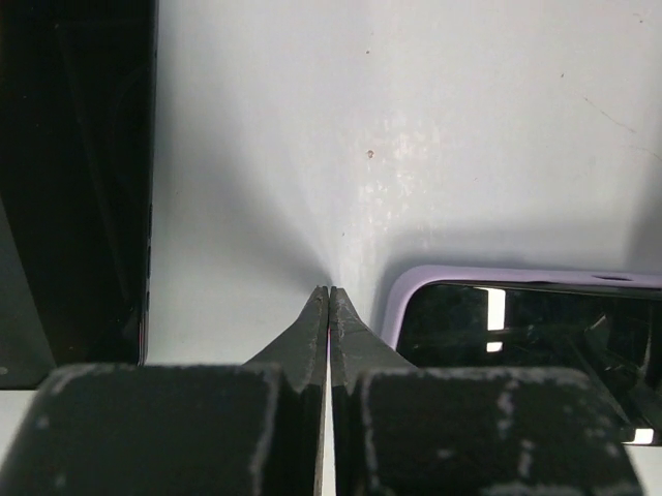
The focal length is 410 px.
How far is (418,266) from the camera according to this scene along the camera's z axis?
0.509 feet

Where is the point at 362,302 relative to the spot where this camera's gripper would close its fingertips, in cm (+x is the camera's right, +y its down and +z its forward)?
(1.4, 0.4, 0.7)

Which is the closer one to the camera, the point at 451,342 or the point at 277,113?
the point at 277,113

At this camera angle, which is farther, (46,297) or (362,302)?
(362,302)

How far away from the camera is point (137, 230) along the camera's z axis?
12.9 cm

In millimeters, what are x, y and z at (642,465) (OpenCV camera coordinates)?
(174, 123, 219)

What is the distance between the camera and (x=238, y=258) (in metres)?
0.14

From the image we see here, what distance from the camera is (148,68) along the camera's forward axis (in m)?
0.12

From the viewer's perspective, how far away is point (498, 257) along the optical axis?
0.525 ft

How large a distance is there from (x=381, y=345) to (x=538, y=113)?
0.11m

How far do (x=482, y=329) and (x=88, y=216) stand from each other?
145mm

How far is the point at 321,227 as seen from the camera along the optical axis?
0.472ft

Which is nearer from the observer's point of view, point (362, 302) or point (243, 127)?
point (243, 127)

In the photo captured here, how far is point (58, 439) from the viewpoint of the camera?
2.9 centimetres

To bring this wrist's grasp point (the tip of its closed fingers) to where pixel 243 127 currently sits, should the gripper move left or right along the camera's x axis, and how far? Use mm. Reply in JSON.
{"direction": "left", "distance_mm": 27}

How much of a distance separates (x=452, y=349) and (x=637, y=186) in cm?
10.1

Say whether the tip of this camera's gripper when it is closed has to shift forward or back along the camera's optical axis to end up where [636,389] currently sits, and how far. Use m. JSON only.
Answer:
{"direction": "forward", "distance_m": 0.026}

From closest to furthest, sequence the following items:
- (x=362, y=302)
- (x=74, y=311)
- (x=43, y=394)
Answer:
(x=43, y=394)
(x=74, y=311)
(x=362, y=302)

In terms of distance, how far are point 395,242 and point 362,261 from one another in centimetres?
1.4

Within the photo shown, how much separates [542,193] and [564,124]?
2.6cm

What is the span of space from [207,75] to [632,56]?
150mm

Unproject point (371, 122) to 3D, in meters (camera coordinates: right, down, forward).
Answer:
(0.014, -0.042, 0.136)

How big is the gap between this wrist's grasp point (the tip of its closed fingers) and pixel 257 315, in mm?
27

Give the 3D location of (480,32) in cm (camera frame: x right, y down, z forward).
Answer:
(5.0, -7.1, 13.2)

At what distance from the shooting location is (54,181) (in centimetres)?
11.9

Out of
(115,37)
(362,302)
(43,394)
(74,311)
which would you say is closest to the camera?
(43,394)

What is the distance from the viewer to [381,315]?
6.26 inches
